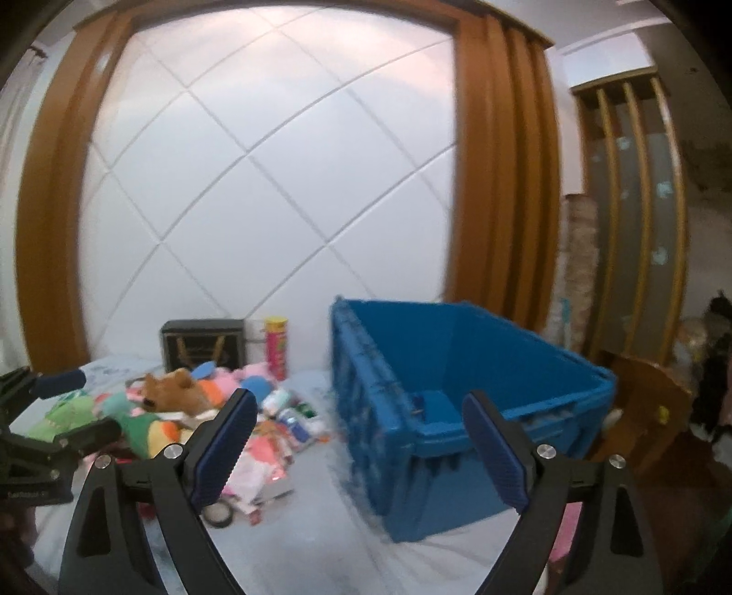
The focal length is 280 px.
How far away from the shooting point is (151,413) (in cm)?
41.6

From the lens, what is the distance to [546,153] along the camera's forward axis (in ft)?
2.76

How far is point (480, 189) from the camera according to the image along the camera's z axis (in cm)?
87.0

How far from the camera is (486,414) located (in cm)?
9.2

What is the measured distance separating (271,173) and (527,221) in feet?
3.06

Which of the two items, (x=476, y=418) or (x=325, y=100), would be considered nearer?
(x=476, y=418)

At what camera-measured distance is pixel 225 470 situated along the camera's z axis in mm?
78

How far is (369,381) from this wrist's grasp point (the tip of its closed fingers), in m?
0.23

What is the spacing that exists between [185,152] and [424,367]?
111.3 cm

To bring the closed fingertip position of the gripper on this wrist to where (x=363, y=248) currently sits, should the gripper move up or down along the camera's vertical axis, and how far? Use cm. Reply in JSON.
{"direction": "up", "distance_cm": 25.9}

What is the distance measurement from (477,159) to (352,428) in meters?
0.95

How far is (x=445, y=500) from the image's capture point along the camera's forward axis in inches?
12.19

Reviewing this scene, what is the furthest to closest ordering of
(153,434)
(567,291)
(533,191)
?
(567,291) > (533,191) > (153,434)

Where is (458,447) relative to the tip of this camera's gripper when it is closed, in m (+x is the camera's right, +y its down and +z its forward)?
(0.100, 0.103, 0.127)

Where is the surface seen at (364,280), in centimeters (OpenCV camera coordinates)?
(1.5, -11.4, 99.1)

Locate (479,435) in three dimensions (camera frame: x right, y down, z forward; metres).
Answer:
(0.046, 0.047, 0.095)

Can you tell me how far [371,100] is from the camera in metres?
0.81

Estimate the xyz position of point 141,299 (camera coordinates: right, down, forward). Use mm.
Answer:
(-822, -51, 824)

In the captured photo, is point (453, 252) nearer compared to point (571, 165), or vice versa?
point (453, 252)

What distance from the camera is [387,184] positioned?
3.007ft

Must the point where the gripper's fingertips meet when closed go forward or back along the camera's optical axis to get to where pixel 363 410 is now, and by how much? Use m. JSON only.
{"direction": "forward", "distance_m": 0.232}

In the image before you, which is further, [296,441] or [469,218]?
[469,218]

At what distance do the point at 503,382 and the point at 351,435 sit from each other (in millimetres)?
406

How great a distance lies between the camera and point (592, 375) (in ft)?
1.21

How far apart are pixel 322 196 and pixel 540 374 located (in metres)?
0.82

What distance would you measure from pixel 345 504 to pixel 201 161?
1.07m

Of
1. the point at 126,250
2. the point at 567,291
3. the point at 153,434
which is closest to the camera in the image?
the point at 153,434
